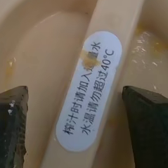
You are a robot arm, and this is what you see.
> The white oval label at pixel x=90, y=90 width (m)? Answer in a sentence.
A grasp on the white oval label at pixel x=90, y=90 requires a jaw opening of about 0.012 m.
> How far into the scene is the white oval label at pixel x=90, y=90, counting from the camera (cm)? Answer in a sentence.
The white oval label at pixel x=90, y=90 has a depth from the camera of 8.6 cm.
